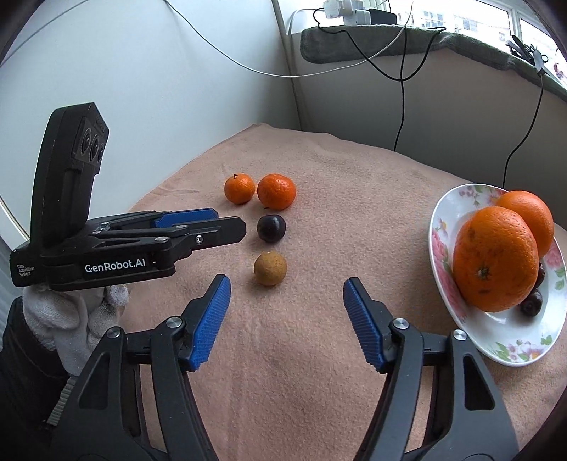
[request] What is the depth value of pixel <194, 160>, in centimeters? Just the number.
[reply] 35.8
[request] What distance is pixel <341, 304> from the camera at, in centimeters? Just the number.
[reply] 15.1
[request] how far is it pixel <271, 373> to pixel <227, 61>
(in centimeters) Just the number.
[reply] 45.5
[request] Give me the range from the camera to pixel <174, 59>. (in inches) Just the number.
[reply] 9.5
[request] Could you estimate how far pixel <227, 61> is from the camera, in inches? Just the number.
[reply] 12.4
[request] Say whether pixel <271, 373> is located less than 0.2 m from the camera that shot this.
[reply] Yes.
